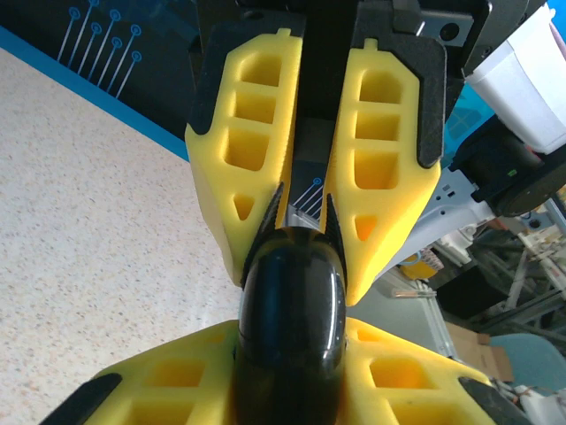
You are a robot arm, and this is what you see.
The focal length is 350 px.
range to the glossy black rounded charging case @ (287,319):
2 inches.
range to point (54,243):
16 inches.
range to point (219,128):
3 inches.
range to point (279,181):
3 inches.
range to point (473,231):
51 inches.
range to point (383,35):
4 inches.
